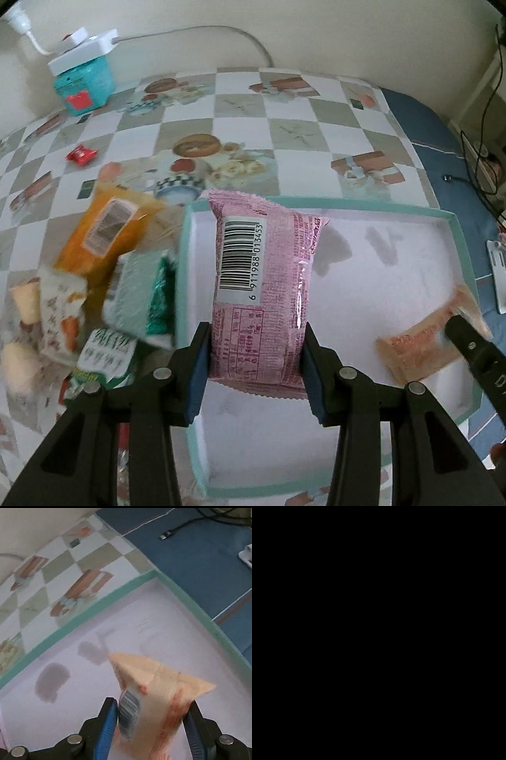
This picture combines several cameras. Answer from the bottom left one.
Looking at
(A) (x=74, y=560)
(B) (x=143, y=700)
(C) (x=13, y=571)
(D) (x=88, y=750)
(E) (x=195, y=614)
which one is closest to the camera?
(D) (x=88, y=750)

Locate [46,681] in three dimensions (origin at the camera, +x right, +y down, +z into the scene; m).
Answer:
(-0.100, 0.056, 0.222)

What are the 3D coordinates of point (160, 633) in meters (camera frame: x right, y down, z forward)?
(0.036, -0.001, 0.204)

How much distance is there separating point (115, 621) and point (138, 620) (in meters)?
0.029

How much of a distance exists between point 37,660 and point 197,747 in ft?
0.693

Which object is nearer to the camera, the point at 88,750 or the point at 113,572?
the point at 88,750

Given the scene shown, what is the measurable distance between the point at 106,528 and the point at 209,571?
0.739 ft

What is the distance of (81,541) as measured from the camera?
347mm

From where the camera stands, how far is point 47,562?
354 millimetres

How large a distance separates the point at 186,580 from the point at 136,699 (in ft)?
0.573

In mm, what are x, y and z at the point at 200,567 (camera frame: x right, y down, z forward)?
(95, -90, 232)

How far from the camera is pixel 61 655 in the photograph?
0.760 ft

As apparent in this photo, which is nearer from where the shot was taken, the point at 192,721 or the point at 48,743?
the point at 192,721

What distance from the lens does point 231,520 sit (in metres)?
0.263

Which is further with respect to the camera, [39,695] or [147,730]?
[39,695]

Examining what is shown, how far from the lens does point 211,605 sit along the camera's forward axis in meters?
0.201

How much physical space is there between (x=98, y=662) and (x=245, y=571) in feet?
0.708

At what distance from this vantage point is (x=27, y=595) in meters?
0.325

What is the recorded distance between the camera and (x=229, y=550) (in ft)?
0.762

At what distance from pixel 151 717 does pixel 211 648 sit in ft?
0.350

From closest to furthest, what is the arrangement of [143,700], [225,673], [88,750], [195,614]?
[88,750] < [143,700] < [225,673] < [195,614]

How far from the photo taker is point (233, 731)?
13.6 cm

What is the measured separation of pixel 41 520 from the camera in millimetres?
364
